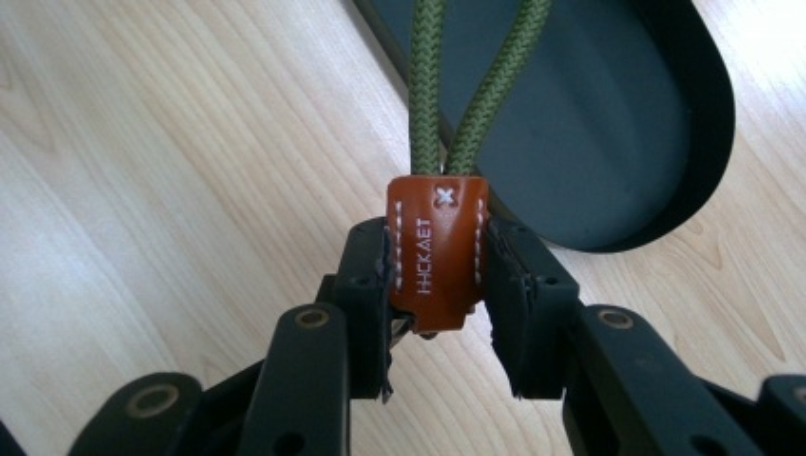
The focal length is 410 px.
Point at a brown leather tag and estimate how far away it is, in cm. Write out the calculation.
Position in the image: (438, 215)
Edge pixels: (437, 175), (437, 331)
Apparent span = 331 - 175 = 156 px
Actual span ~ 3.6 cm
Depth = focal length * actual span / apparent span = 410 * 3.6 / 156 = 9.5 cm
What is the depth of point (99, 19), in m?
0.227
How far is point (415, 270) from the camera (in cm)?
9.4
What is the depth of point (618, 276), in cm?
25.1
